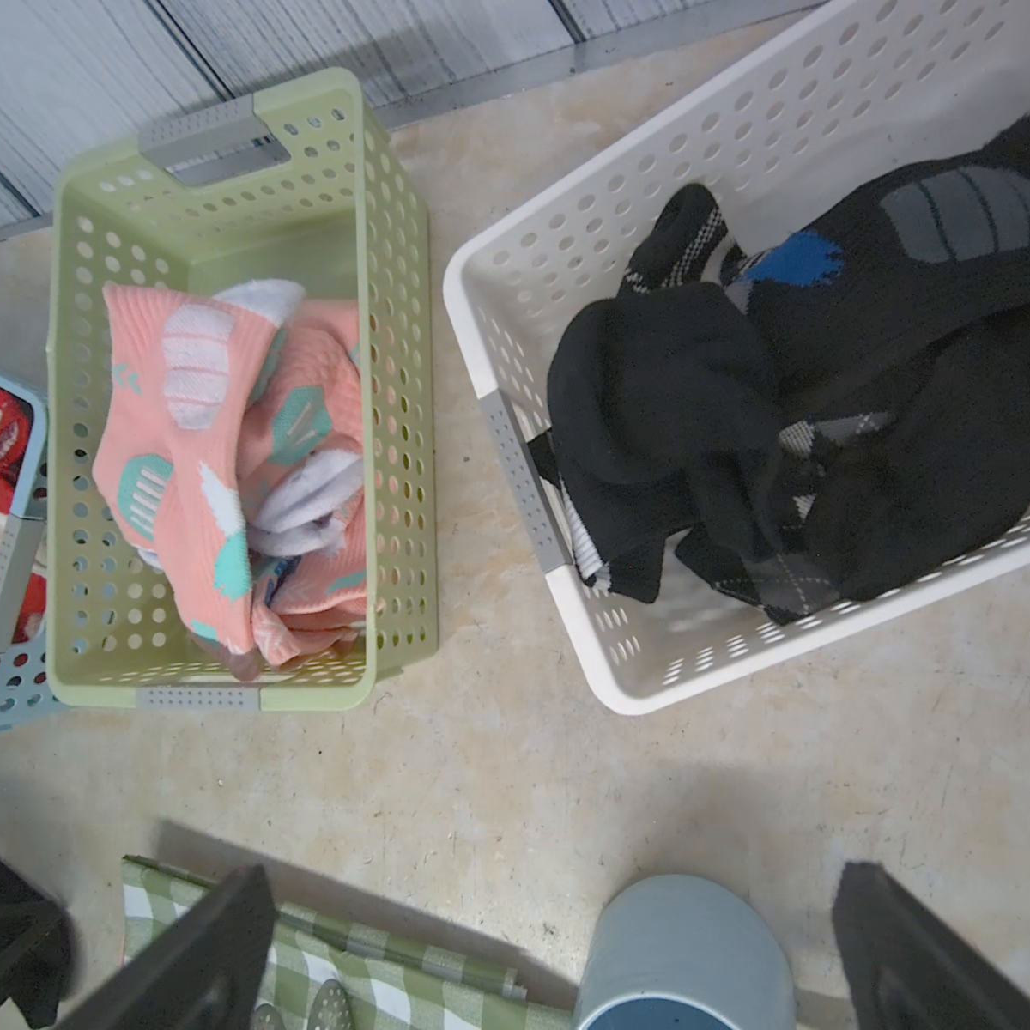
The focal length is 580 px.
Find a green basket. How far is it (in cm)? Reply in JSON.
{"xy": [263, 187], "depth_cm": 35.8}
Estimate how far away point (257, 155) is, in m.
0.355
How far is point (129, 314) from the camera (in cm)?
28.7
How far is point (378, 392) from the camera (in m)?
0.281
